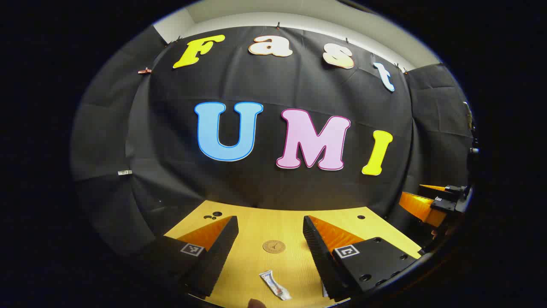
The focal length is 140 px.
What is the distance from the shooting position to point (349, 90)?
56.2 centimetres

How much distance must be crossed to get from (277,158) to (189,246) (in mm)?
599

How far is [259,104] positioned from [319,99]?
0.950 ft

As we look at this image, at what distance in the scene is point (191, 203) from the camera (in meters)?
0.694

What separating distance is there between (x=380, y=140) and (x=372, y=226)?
578 mm

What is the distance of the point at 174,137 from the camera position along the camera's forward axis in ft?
1.990

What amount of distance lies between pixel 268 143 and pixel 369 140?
56.4 cm

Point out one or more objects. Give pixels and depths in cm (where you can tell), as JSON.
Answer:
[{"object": "small white toothpaste tube", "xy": [274, 285]}, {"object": "wooden desktop", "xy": [256, 226], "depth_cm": 56.4}, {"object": "round brown coaster", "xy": [274, 246], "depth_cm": 43.6}]

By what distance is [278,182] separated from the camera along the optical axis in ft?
2.285

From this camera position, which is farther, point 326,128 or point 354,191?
point 354,191

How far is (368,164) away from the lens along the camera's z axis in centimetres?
66.2

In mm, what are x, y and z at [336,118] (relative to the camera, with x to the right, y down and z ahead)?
(319, -225, 604)

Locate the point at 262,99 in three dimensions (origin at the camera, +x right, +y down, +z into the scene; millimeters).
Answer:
(-50, -307, 578)

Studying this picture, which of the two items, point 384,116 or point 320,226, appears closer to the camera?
point 320,226

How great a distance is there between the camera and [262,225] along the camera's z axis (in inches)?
22.95

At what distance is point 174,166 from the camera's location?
2.041ft

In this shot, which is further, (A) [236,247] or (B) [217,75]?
(B) [217,75]

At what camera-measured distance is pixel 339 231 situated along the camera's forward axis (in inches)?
4.17
